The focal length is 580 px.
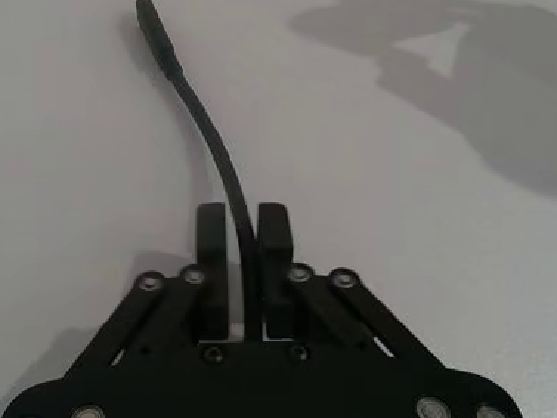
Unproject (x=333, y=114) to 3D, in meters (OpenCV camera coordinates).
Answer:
(0.021, -0.037, 0.231)

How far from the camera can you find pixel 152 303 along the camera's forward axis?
0.145 meters

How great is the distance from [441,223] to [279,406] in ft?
0.409

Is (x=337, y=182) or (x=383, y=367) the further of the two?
(x=337, y=182)

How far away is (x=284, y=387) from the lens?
109 millimetres

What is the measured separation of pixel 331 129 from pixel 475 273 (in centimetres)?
7.4

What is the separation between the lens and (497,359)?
0.187 m

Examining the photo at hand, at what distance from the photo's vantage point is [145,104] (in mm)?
220

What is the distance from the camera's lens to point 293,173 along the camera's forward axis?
8.40 inches

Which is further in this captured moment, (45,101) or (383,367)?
(45,101)

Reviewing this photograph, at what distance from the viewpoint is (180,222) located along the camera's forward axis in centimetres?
19.8

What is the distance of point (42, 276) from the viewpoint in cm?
18.2

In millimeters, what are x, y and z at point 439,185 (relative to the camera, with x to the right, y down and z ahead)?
(59, -9, 221)

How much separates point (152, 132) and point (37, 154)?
0.043 meters

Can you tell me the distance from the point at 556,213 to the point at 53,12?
0.215 m

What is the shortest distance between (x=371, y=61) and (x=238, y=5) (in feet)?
0.211

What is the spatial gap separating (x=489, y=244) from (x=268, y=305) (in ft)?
0.314

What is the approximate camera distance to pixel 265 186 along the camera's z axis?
8.20 inches

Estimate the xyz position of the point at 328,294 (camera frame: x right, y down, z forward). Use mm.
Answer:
(12, 22, 150)

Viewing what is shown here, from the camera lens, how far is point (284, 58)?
0.244m
